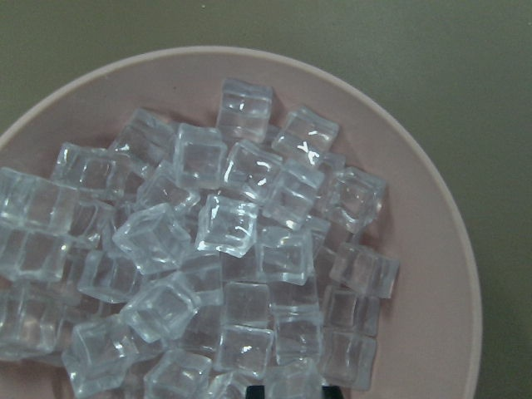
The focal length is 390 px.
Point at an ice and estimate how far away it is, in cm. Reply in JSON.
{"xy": [244, 111], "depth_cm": 18.1}
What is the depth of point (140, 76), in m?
0.168
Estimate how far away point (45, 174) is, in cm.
16.5
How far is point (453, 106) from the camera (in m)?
0.283
